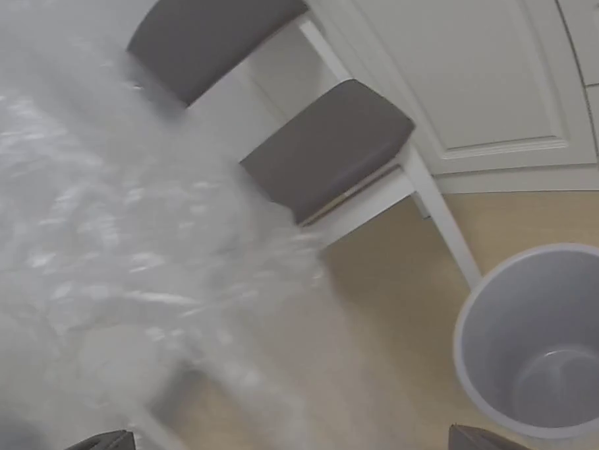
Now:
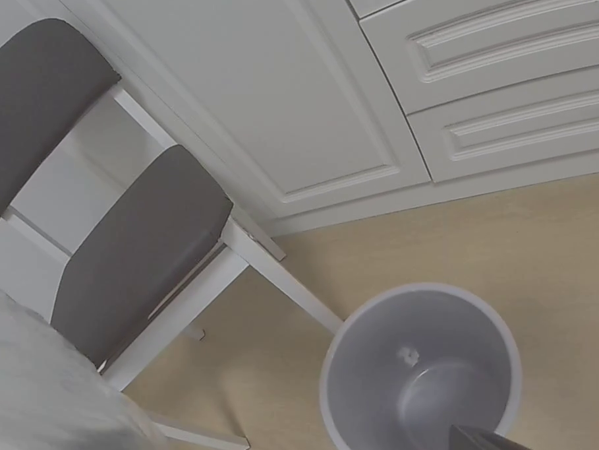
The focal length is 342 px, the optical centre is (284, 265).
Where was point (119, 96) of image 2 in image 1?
[304, 25]
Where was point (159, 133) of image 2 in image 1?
[336, 66]
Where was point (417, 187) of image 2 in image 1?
[583, 167]
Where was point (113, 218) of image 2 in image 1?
[283, 135]
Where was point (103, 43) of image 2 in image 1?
out of view
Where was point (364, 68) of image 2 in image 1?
[550, 31]
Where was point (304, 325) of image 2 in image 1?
[439, 282]
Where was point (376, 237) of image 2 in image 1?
[530, 212]
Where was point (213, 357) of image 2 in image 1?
[339, 296]
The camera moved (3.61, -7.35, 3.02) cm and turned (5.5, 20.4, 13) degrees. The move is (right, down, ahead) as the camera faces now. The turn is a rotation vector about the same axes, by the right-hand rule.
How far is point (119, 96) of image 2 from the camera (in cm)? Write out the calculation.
Same point in image 1: (304, 25)
Lens distortion: too large to triangulate
Depth ≈ 56.4 cm
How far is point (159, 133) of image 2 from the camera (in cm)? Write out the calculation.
Same point in image 1: (336, 66)
Lens distortion: too large to triangulate
Depth ≈ 62.3 cm
